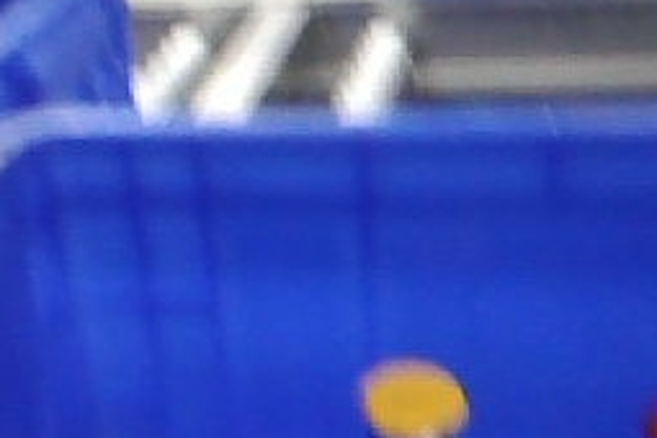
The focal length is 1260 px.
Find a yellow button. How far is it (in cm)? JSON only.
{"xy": [413, 398], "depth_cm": 44.1}
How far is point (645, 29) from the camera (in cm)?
102.8
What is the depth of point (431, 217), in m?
0.461
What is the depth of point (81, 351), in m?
0.522
